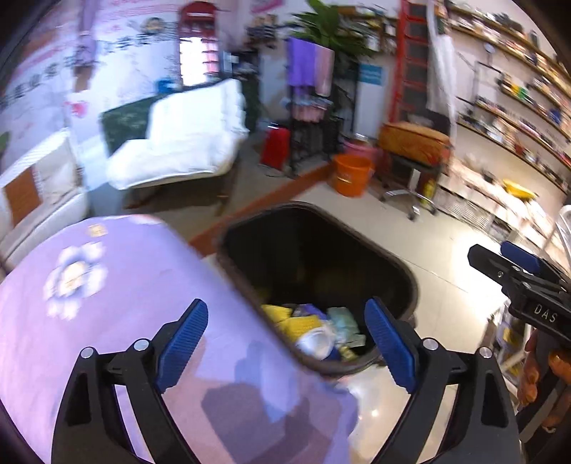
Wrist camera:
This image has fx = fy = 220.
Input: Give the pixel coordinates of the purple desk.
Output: (107, 303)
